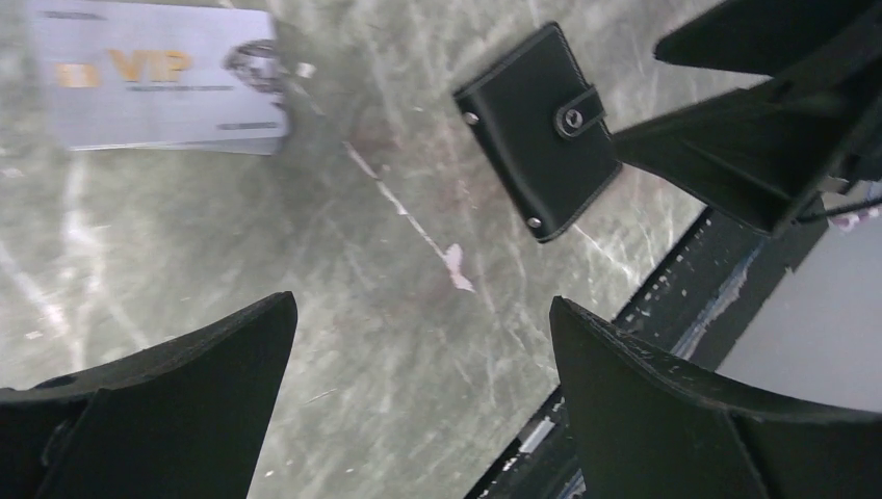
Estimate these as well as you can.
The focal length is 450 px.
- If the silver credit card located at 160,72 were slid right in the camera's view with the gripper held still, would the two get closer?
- yes
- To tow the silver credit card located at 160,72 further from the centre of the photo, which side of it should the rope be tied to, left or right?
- left
